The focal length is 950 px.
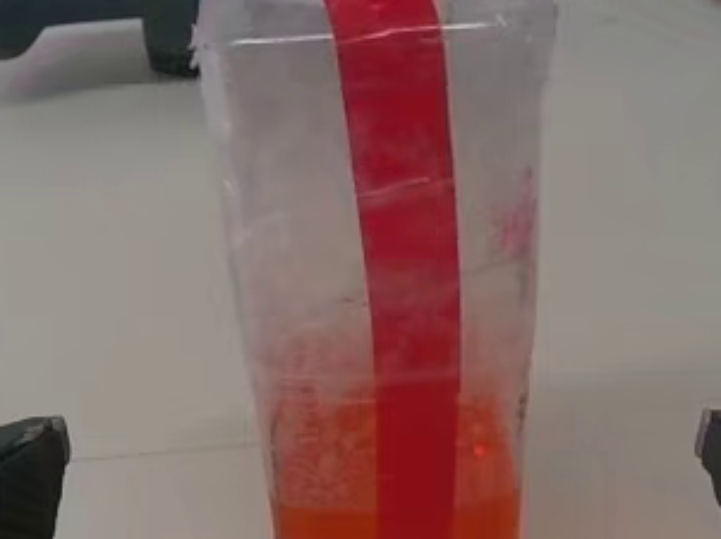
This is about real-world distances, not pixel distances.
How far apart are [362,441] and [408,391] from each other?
0.038ft

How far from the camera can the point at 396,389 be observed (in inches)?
5.67

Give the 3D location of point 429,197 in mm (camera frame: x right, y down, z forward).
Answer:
(9, -10, 132)

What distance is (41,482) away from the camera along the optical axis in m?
0.091

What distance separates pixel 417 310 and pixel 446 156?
0.076 ft

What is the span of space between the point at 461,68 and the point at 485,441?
2.37 inches

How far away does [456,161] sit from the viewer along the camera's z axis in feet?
0.426

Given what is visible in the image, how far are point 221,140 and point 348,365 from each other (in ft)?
0.125

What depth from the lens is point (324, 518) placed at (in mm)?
155

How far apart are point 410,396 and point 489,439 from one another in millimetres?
17

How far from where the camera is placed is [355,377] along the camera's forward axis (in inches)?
5.62

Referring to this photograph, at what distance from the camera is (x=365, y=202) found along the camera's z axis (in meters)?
0.131

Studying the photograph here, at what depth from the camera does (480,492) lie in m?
0.156

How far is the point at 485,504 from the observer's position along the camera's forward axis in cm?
15.7

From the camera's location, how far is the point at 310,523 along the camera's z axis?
6.14 inches

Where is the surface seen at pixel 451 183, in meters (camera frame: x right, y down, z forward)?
(0.012, -0.011, 0.131)

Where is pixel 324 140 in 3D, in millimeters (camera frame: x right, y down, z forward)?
(-5, -17, 127)
